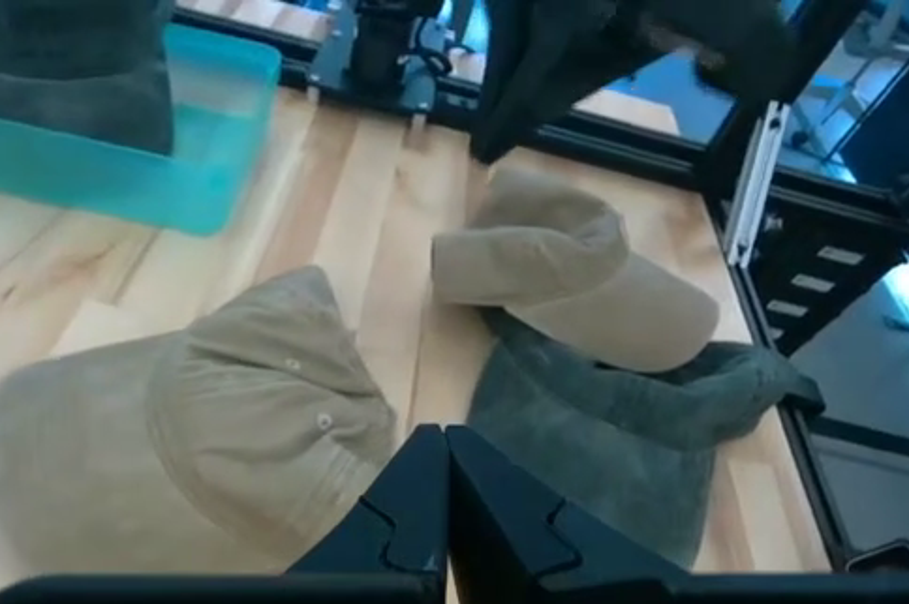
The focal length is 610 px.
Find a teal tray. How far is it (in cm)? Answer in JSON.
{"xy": [72, 139], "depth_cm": 39.1}
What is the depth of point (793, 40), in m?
0.226
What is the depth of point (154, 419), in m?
0.296
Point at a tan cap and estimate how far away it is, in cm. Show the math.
Pixel: (579, 282)
Edges: (464, 228), (716, 323)
Apparent span = sqrt((716 - 464)^2 + (323 - 228)^2) = 269 px
Real span: about 18.7 cm
Depth = focal length * real span / apparent span = 610 * 18.7 / 269 = 42.4 cm
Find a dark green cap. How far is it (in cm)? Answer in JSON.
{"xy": [615, 441], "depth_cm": 35.1}
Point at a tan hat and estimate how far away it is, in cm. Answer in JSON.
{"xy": [196, 422], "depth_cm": 29.2}
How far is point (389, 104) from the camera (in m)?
0.588
